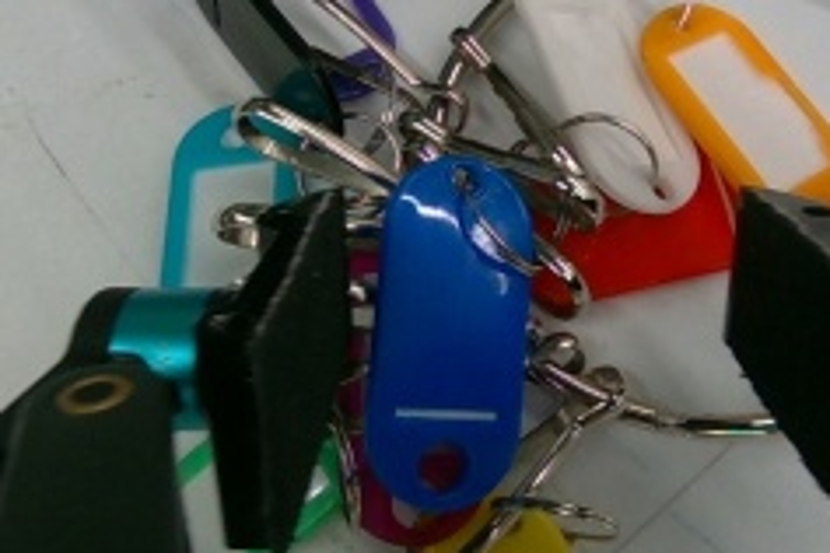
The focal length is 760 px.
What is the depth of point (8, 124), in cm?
14.1
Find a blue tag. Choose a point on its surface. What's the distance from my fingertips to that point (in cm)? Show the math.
Where the fingertips would meet: pixel (521, 260), depth ≈ 11.2 cm
Blue tag: pixel (446, 330), depth ≈ 9.8 cm
Ahead = object depth - fingertip depth = 9.8 - 11.2 = -1.4 cm
Right of the fingertips ≈ -1.1 cm
Down from the fingertips ≈ 0.8 cm
Straight-line distance = sqrt(ahead^2 + right^2 + down^2) = sqrt((-1.4)^2 + (-1.1)^2 + 0.8^2) = 2.0 cm
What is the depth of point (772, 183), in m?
0.116
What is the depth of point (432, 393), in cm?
9.9
